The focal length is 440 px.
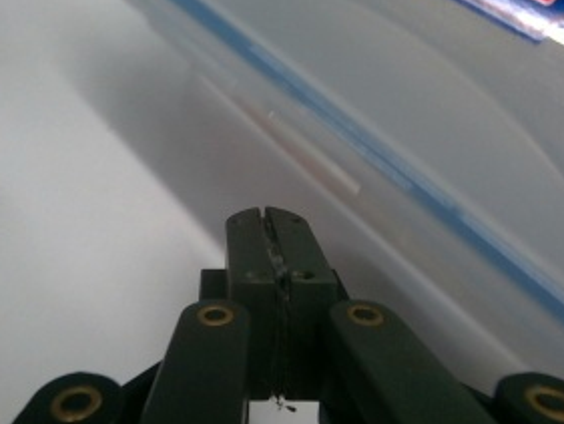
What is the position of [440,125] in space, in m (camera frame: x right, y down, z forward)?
(0.059, -0.032, 0.173)

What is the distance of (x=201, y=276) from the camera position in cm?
9.2

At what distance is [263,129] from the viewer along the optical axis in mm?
168

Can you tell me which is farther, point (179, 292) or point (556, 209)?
point (556, 209)

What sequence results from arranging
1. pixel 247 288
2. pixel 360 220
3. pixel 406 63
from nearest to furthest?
pixel 247 288 < pixel 360 220 < pixel 406 63

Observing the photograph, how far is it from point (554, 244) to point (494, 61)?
0.246ft

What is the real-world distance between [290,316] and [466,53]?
0.497 feet

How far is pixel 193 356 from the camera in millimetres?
61

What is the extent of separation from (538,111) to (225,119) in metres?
0.12

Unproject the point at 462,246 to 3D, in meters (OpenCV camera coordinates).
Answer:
(0.060, 0.012, 0.154)

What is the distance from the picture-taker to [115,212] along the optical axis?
14.3 cm

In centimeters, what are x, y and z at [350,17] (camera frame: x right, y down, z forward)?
(2.9, -8.5, 19.7)

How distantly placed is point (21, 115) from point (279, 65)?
105 millimetres

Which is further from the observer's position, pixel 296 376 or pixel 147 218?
pixel 147 218

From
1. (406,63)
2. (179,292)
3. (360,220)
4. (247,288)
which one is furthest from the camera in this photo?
(406,63)

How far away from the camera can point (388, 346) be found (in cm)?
6.7

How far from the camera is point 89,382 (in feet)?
0.19

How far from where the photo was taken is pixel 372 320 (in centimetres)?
7.4

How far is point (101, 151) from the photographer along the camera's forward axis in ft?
0.51

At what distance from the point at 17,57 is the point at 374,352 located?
18.4 centimetres

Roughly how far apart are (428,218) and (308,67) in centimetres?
7.8

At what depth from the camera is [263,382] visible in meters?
0.08

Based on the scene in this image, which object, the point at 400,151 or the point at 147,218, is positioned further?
the point at 400,151
